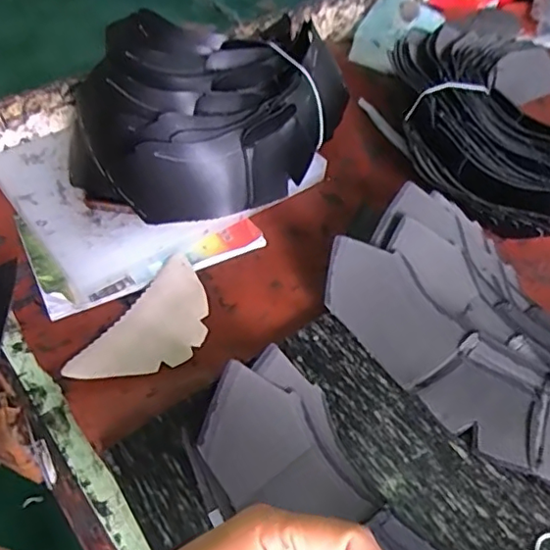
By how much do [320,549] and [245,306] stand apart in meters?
0.31

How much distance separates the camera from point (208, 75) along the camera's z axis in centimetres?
55.5

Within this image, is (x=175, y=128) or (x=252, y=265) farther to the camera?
(x=252, y=265)

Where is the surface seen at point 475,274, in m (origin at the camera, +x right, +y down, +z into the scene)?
(0.169, -0.001, 0.495)

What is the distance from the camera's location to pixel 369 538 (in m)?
0.23

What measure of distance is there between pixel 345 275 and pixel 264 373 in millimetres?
135

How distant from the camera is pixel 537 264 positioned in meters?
0.58

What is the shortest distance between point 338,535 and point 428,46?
1.894 feet

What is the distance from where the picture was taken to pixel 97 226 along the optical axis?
0.53 metres

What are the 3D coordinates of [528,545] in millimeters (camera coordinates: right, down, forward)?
(167, 178, 395)

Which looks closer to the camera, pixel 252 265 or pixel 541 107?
pixel 252 265

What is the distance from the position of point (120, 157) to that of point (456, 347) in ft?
1.08

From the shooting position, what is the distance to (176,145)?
50.3 cm

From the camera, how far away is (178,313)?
49.9 cm

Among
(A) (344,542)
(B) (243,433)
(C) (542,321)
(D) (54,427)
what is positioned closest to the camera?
(A) (344,542)

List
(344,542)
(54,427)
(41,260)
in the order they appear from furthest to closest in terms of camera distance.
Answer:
1. (41,260)
2. (54,427)
3. (344,542)

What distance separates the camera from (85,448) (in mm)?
433

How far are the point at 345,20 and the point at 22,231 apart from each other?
520 millimetres

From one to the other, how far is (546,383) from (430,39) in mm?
421

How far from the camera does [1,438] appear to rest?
1.593ft

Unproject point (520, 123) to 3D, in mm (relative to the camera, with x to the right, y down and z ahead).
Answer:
(248, -154, 592)

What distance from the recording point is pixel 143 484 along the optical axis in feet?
1.32

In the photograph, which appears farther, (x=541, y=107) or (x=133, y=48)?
(x=541, y=107)
